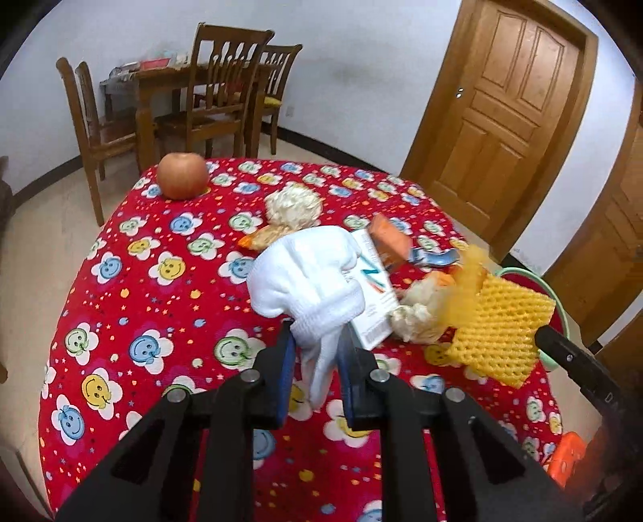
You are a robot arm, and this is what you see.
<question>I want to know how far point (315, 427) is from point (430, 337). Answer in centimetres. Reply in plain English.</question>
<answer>As the crow flies, point (315, 427) to point (430, 337) is 11 centimeters.</answer>
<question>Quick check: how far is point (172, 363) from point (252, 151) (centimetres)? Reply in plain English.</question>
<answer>The straight-line distance between point (172, 363) and point (252, 151) is 154 centimeters.</answer>
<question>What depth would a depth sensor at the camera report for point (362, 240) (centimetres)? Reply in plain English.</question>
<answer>Along the camera's viewing axis, point (362, 240) is 19 centimeters out.</answer>
